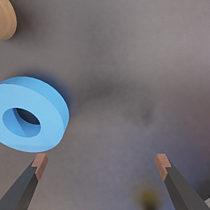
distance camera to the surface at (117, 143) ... 14 centimetres
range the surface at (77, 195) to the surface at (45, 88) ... 19 centimetres
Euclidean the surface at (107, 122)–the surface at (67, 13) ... 9 centimetres
